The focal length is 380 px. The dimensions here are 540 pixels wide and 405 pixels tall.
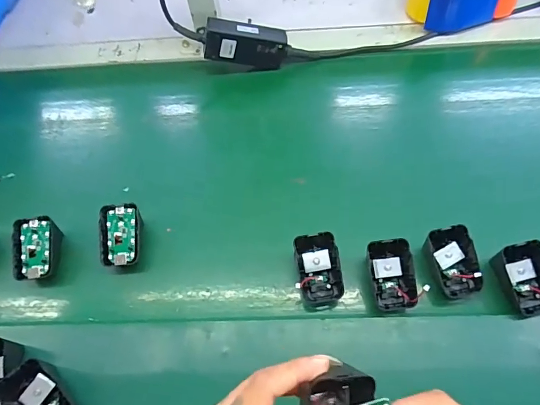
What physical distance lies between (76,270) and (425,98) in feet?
1.659

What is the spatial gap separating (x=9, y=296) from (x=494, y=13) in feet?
2.501

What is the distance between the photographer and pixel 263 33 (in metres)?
0.543

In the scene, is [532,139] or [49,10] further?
[49,10]

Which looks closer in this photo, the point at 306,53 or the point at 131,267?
the point at 131,267

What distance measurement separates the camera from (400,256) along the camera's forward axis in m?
0.396

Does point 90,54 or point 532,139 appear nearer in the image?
point 532,139

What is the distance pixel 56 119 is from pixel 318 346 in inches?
18.94

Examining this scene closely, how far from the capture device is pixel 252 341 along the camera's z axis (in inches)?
15.09

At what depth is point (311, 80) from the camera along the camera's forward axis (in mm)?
580

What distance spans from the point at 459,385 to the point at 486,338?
0.053 m

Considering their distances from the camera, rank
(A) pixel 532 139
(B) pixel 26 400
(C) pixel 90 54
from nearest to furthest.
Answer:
(B) pixel 26 400, (A) pixel 532 139, (C) pixel 90 54

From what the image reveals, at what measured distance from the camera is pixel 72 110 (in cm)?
57.0

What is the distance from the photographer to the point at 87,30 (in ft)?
2.207

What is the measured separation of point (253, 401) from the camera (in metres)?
0.213

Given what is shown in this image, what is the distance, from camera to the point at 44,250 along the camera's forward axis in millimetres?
430

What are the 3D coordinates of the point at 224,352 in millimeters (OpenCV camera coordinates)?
(-45, 150, 382)

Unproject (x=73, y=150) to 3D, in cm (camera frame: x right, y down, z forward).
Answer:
(-27.9, -7.4, 54.2)

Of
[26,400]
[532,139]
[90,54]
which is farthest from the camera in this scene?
[90,54]

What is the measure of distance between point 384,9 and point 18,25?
2.121ft

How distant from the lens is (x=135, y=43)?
0.631 meters

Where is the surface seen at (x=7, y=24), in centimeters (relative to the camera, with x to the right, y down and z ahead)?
(-47.3, -32.2, 69.1)

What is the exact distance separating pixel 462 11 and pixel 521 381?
0.504 metres
